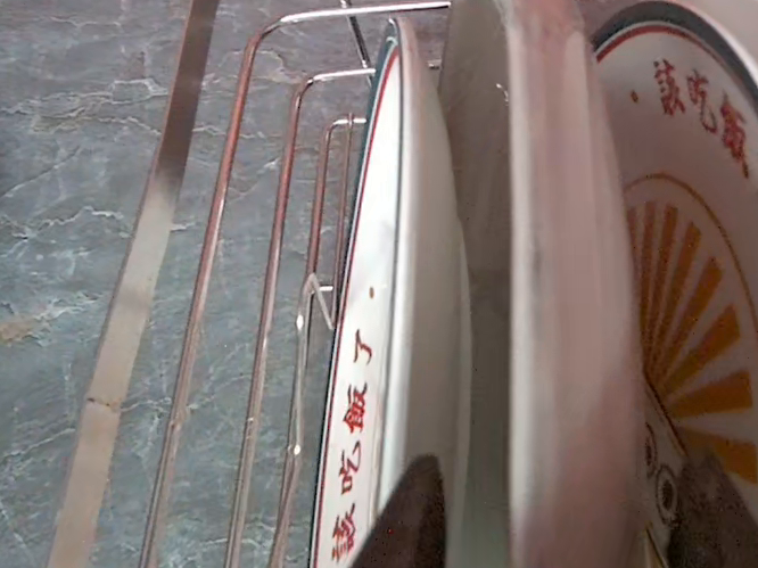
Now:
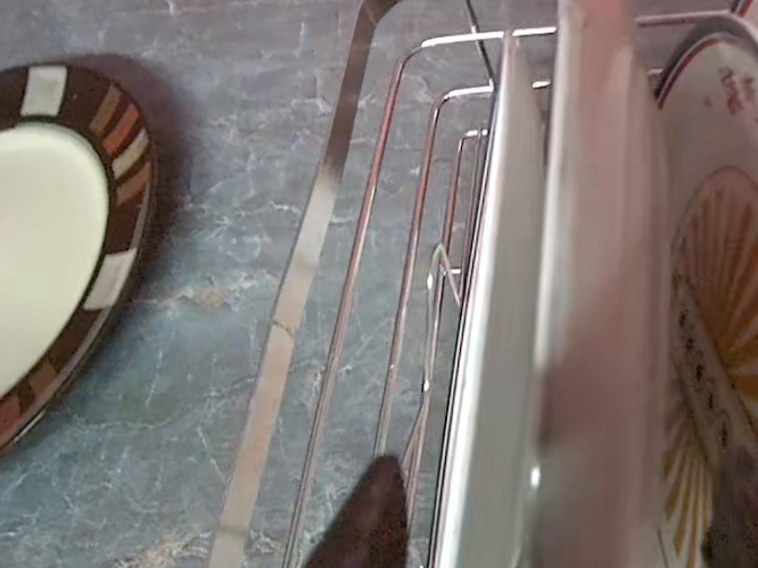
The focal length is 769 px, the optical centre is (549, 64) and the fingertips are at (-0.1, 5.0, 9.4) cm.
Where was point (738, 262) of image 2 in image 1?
[679, 292]
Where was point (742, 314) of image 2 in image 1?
[689, 357]
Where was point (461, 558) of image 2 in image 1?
out of view
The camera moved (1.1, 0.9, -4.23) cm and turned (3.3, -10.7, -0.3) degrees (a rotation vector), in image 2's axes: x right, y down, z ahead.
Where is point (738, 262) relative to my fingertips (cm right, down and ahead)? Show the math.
Match in image 1: (679, 292)
Lens distortion: small
Corrected for the turn = (679, 292) rotated by (-3.3, 10.7, 0.3) degrees = (836, 356)
Shift in x = 836 - 738 = 98 px
Pixels from centre = 836 - 549 = 287 px
Depth = (focal length * move right - pixels from centre * move ahead) / shift = (769 * 1.1 - 287 * (-4.23)) / 98 = (845.9 - (-1214.01)) / 98 = 2059.91 / 98 = 21.0 cm
Right of the camera ~ 5.2 cm
Down from the camera ~ 5.1 cm
From the fingertips = (right, down, depth) - fingertips = (5.2, 5.1, 21.0) - (-0.1, 5.0, 9.4) = (5.3, 0.1, 11.6) cm
Between the fingers? no
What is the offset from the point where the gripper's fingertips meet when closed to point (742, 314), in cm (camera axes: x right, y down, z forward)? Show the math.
Match in image 1: (689, 357)
Lens distortion: small
Corrected for the turn = (689, 357) rotated by (-3.3, 10.7, 0.3) degrees = (848, 428)
Shift in y = 428 - 314 = 114 px
Pixels from centre = 428 - 64 = 364 px
Depth = (focal length * move down - pixels from centre * move ahead) / shift = (769 * 0.9 - 364 * (-4.23)) / 114 = (692.1 - (-1539.72)) / 114 = 2231.82 / 114 = 19.6 cm
Right of the camera ~ 4.9 cm
Down from the camera ~ 6.0 cm
From the fingertips = (right, down, depth) - fingertips = (4.9, 6.0, 19.6) - (-0.1, 5.0, 9.4) = (5.0, 1.0, 10.2) cm
Between the fingers? no
